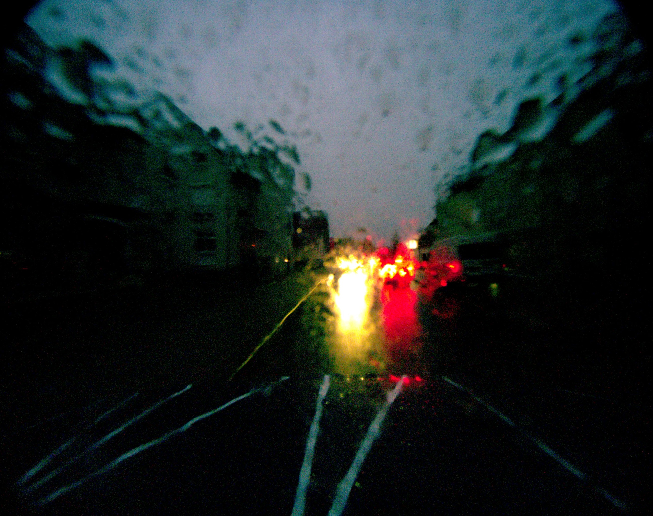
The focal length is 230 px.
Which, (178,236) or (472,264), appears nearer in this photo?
(472,264)

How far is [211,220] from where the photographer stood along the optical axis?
54.6ft

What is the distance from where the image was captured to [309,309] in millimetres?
7875

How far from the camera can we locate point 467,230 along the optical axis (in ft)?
62.3

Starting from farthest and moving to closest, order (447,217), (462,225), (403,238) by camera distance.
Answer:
(403,238) → (447,217) → (462,225)

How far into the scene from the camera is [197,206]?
16494mm

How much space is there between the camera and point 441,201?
25032mm

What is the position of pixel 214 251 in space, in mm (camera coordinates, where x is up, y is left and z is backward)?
(666, 8259, -16757)

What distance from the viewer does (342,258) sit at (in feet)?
154

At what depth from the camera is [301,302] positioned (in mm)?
8913

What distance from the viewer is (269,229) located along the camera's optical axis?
1935 cm

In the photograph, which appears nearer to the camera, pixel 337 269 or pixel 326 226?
pixel 337 269

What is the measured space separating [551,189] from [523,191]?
1.79 m

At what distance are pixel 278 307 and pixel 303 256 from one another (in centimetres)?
2564

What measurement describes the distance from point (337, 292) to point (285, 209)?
14387 millimetres

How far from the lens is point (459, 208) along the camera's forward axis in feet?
67.5

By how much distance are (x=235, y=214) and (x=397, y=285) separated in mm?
12572

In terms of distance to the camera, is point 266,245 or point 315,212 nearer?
point 266,245

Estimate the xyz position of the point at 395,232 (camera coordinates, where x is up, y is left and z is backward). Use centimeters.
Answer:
(512, -1215, -4141)

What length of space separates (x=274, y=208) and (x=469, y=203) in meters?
16.2

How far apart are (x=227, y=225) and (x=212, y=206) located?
1793 millimetres

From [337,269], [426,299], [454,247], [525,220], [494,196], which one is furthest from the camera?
[337,269]

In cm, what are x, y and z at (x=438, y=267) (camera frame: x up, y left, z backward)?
(-40, -618, -1281)
